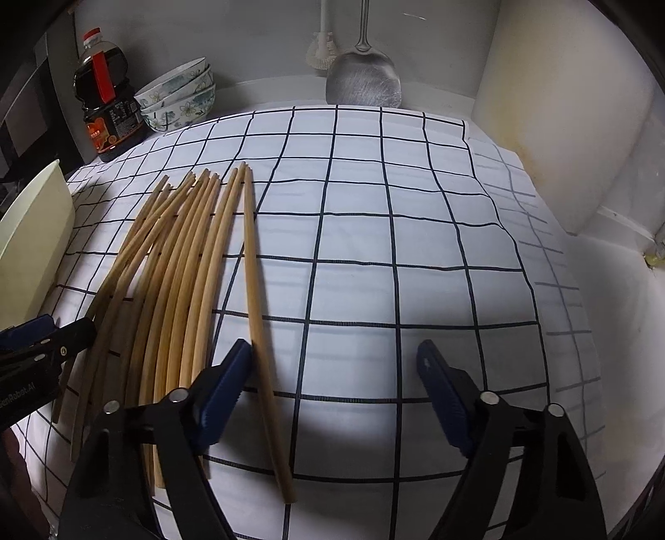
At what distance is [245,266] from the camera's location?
146 millimetres

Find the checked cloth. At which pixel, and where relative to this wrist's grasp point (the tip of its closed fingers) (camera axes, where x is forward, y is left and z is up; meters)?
[374,233], offset (0.033, -0.025, 0.069)

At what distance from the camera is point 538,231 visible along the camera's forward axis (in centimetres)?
17.4

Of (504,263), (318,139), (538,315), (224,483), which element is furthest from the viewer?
(318,139)

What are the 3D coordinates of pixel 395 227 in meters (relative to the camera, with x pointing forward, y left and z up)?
(0.164, -0.041, 0.038)

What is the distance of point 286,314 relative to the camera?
0.133m

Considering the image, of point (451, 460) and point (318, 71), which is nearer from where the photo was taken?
point (451, 460)

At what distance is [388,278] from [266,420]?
99mm

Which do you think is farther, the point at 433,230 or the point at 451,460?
the point at 433,230

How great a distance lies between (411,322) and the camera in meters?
0.130

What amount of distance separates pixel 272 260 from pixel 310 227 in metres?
0.035

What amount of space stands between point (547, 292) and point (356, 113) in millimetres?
246

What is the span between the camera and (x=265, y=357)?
117 millimetres

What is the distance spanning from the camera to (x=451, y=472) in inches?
3.39

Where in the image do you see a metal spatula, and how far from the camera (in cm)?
[364,79], 22.5 cm

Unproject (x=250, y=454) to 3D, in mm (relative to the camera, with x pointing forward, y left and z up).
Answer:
(93, 38, -78)

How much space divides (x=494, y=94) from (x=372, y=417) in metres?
0.421

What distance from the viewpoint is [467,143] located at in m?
0.220

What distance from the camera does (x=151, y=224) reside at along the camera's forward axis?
0.160 m

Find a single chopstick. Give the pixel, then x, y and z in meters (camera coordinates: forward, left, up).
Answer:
[260,328], at (0.126, 0.037, -0.023)
